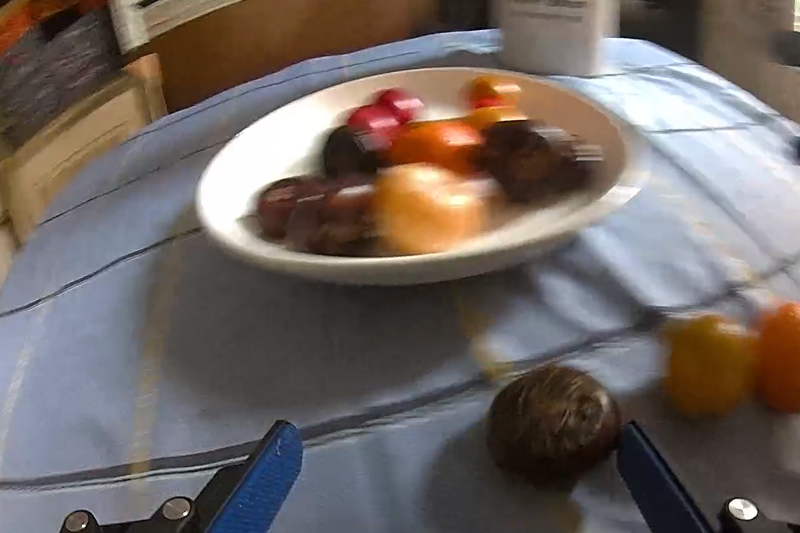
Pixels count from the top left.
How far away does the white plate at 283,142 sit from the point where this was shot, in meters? I'd say 0.25m.
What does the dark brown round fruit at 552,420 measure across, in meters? Just about 0.04m.
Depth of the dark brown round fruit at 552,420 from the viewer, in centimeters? I'd say 11cm.
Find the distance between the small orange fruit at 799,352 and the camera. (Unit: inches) Close to 4in.
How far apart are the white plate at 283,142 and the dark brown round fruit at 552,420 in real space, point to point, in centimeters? roughly 26cm
